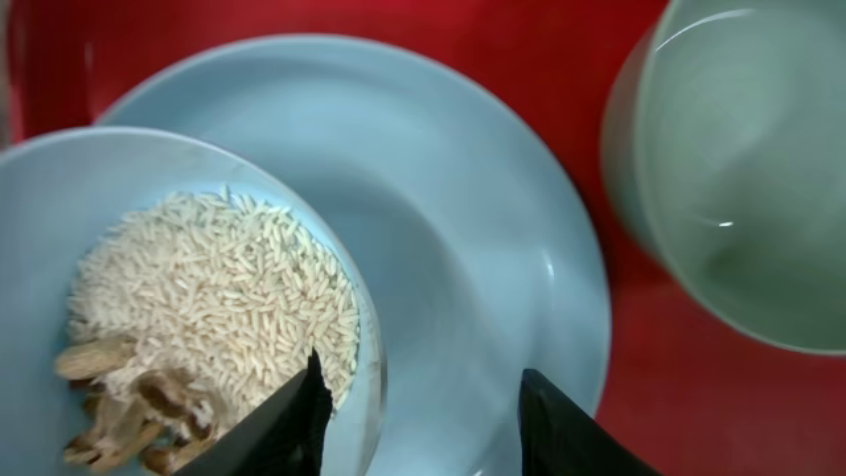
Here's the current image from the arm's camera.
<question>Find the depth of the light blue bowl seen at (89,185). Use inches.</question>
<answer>4.7</answer>
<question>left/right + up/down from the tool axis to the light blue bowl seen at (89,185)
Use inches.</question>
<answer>3.7 left / 1.3 up</answer>
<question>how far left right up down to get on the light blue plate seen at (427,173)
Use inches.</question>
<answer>0.1 right / 1.1 up</answer>
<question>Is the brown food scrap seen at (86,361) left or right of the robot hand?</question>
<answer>left</answer>
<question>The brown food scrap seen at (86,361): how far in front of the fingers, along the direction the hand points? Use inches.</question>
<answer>1.4</answer>
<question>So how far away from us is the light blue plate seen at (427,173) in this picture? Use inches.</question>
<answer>5.8</answer>
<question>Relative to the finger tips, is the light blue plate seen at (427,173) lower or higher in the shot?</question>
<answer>higher</answer>
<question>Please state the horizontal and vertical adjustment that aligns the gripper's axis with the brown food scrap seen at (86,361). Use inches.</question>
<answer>4.2 left / 0.9 down</answer>
